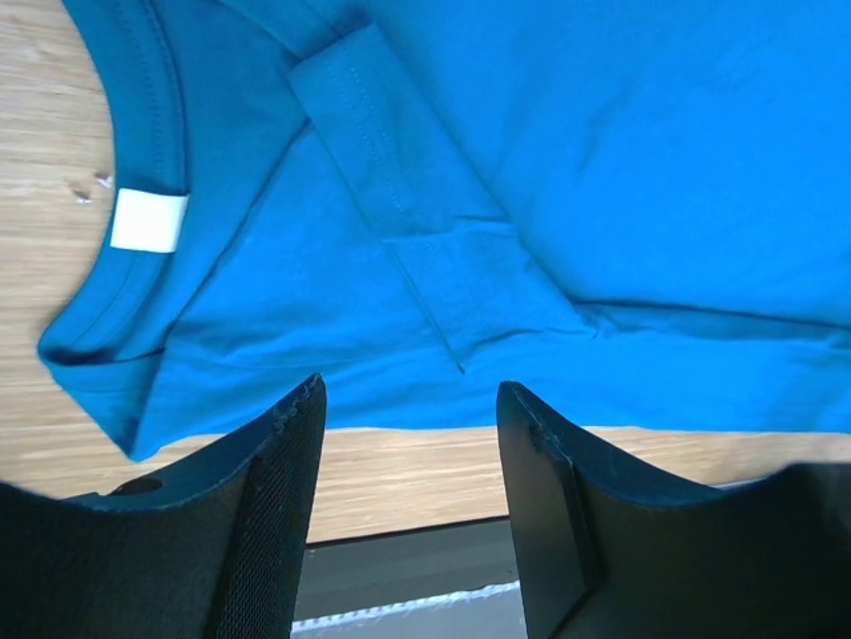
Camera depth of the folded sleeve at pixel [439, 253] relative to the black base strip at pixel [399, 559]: closer.
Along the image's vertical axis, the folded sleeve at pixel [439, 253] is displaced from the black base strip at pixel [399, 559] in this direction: up.
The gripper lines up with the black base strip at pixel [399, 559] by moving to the left.
